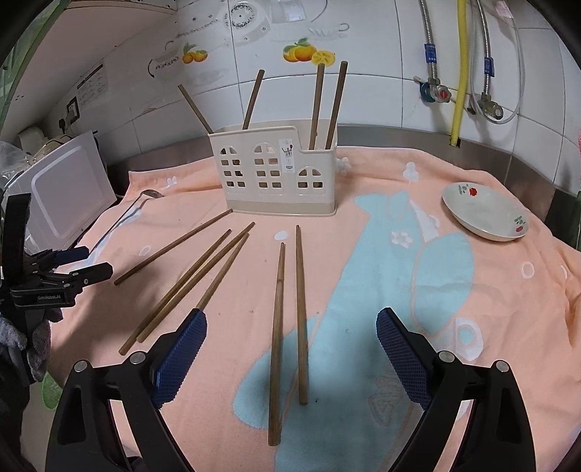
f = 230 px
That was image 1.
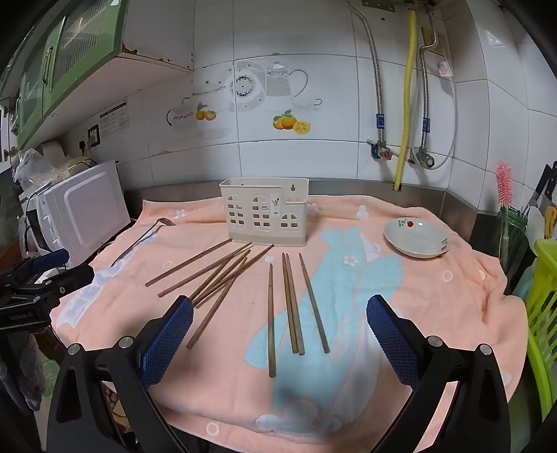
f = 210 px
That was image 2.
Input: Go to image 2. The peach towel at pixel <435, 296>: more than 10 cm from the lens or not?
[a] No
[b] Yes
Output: b
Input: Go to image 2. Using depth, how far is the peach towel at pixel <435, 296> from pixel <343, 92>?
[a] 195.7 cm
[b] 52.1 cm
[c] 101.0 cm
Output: b
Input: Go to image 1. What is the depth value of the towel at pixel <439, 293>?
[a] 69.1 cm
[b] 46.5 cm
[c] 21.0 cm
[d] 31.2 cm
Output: c
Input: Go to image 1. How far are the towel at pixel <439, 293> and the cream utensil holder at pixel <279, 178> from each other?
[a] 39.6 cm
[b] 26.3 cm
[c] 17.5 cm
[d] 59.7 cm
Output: b
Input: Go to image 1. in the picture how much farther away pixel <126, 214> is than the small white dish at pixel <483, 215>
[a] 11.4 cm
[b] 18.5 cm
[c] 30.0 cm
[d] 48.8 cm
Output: a
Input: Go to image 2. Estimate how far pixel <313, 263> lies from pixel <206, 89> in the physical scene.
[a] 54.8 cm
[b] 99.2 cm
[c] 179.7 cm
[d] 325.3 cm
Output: a
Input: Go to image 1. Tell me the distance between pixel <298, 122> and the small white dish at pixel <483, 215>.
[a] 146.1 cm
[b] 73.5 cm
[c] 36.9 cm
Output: c
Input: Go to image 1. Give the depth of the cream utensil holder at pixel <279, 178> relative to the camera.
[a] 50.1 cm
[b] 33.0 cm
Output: b
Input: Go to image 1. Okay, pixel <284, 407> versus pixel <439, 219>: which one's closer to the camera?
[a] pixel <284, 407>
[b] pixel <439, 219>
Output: a
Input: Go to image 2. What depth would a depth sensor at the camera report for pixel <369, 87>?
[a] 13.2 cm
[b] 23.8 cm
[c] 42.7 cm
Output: c
